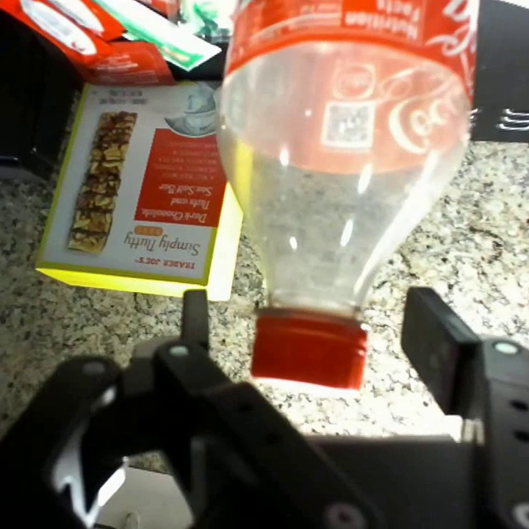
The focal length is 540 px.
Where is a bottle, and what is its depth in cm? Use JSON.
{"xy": [347, 92], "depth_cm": 12.9}
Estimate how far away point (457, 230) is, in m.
0.488
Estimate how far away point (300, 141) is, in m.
0.134
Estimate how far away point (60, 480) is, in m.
0.086
